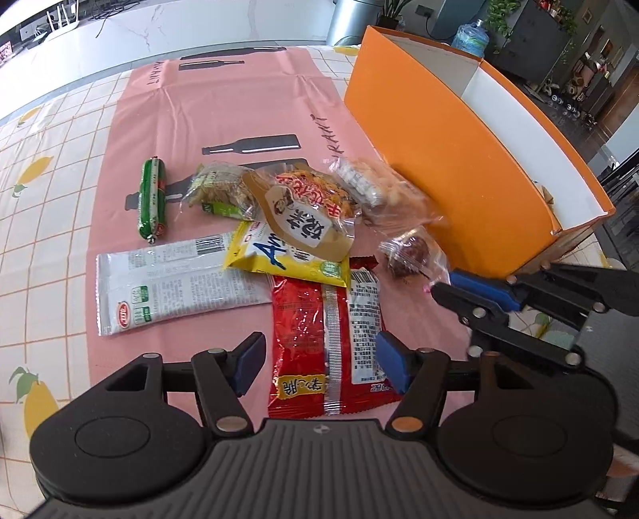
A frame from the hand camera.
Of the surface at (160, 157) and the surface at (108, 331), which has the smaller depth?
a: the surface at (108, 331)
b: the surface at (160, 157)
a
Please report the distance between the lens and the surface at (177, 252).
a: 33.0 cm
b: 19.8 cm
b
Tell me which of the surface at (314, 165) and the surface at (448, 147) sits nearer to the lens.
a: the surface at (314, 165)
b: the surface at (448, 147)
b
